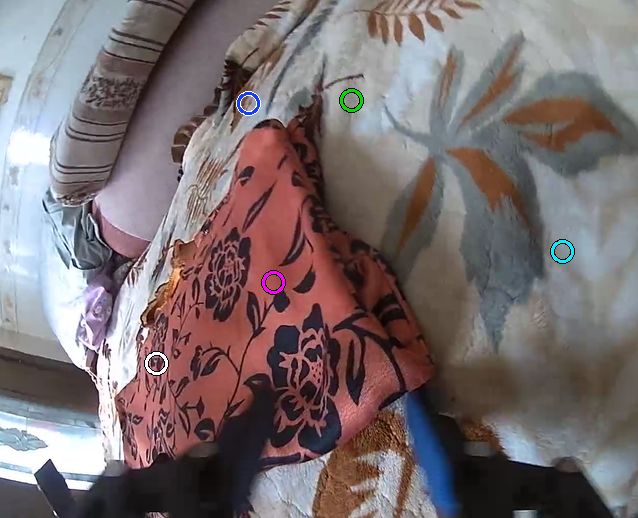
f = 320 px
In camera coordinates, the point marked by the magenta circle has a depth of 0.175m.
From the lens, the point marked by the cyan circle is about 0.086m away.
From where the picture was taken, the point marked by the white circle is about 0.321m away.
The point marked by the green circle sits 0.221m from the camera.
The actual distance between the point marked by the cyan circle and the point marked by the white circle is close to 0.383m.
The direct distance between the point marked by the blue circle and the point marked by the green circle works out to 0.280m.
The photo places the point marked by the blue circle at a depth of 0.437m.
